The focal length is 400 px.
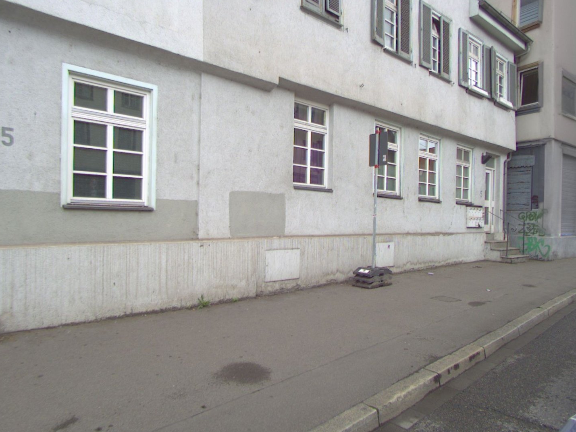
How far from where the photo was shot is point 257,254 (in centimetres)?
655

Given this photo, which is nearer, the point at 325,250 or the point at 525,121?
the point at 325,250

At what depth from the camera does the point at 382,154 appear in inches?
314

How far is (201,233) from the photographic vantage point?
6.00m

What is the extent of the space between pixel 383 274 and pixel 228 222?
3.37 meters

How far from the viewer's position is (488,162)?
13.2 meters

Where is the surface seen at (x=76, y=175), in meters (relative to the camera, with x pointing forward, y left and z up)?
(4.90, 2.67, 0.50)

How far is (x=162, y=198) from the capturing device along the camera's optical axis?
5.54 m

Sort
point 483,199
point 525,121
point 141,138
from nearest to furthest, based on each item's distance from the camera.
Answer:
point 141,138 < point 483,199 < point 525,121

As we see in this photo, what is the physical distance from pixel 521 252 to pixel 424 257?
16.0ft

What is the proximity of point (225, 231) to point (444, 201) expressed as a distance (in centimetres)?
729

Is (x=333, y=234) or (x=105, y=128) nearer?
(x=105, y=128)

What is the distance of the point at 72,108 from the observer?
484cm

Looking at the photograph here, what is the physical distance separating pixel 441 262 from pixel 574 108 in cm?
813

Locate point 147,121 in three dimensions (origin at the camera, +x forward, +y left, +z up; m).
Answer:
(5.52, 1.98, 1.27)

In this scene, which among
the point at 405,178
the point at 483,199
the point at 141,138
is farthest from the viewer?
the point at 483,199

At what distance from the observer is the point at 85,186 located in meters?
4.97

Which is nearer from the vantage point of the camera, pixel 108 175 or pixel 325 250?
pixel 108 175

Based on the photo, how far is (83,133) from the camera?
16.2 ft

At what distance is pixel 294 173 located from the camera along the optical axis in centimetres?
792

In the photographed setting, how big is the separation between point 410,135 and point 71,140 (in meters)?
7.86

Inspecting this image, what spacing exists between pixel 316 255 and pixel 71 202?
4.34 metres

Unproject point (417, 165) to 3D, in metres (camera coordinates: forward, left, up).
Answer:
(10.30, -3.23, 1.21)
